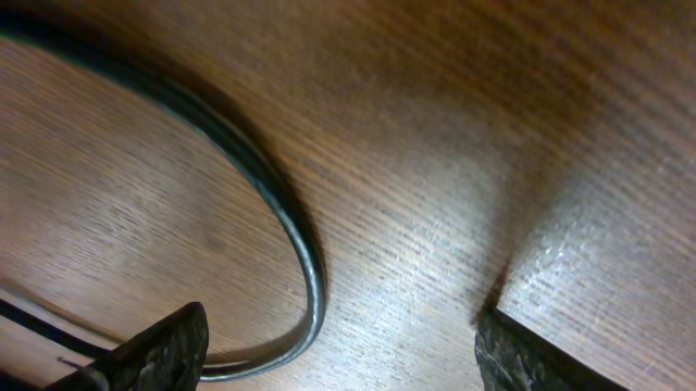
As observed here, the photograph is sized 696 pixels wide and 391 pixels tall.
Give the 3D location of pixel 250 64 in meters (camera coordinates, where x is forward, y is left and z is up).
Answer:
(0.071, 0.019, 0.026)

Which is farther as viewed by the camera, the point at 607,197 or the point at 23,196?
the point at 23,196

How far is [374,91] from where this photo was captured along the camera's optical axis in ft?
0.23

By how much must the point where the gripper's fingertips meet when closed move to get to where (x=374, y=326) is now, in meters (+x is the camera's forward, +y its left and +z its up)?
(0.015, -0.009, -0.006)

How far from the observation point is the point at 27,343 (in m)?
0.18

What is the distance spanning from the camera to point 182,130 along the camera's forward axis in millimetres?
84

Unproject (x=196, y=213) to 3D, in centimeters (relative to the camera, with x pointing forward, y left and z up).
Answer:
(9.9, 4.2, -0.5)

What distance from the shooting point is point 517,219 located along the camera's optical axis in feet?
0.26

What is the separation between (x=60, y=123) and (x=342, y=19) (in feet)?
0.26

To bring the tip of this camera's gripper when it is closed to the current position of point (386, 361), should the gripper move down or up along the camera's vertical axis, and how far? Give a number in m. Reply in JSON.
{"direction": "down", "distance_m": 0.022}

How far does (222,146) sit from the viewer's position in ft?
0.25

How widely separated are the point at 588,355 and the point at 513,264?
4.0 cm

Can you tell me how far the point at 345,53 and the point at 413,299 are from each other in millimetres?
68

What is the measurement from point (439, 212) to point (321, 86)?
0.04 m

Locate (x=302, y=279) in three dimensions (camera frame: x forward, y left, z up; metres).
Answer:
(0.105, 0.012, -0.025)

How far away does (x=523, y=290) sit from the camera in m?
0.09

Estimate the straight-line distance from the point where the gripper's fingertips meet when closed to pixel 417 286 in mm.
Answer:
22

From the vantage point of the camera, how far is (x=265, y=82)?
0.237 feet

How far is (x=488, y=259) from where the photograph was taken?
3.37 inches

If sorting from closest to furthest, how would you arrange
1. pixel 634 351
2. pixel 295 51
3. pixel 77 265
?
pixel 295 51 → pixel 634 351 → pixel 77 265

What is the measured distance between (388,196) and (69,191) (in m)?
0.10

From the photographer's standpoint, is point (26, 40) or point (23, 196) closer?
point (26, 40)

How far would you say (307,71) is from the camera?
6.9 cm

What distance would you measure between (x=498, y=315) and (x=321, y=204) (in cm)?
5.1

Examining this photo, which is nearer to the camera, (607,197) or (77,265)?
(607,197)

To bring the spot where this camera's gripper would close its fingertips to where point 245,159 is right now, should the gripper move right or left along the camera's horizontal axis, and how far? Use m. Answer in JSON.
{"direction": "left", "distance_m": 0.022}

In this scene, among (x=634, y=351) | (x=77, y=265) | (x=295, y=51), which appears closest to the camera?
(x=295, y=51)
